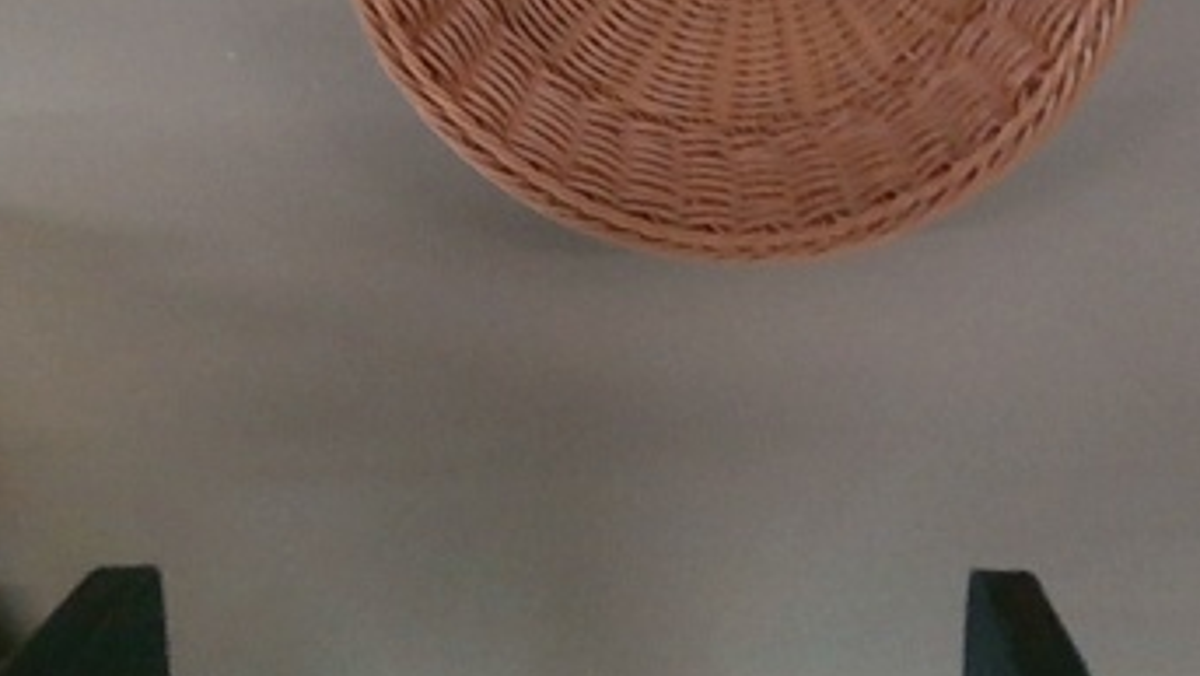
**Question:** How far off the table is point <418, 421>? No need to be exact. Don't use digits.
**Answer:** Zero centimetres

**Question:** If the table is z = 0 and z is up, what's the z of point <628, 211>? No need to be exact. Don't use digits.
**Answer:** Five centimetres

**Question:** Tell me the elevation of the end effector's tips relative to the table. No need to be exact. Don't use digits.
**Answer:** Forty centimetres

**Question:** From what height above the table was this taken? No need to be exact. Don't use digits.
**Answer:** Fifty-three centimetres

